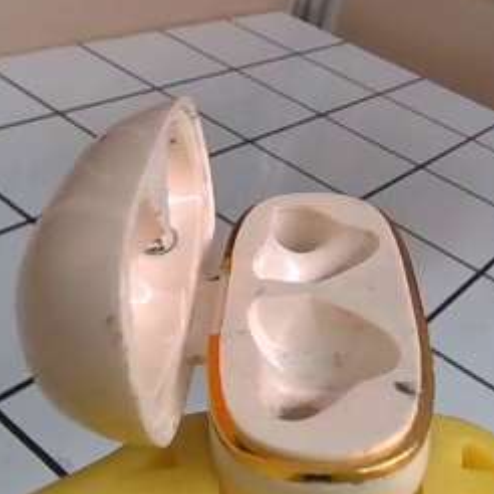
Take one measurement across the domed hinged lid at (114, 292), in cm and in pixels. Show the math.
Physical size: about 3.4 cm
Opposite edges: (110, 437), (120, 124)
Apparent size = sqrt((120 - 110)^2 + (437 - 124)^2) = 313 px
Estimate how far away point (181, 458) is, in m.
0.079
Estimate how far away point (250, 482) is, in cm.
7.1
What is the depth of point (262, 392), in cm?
7.5
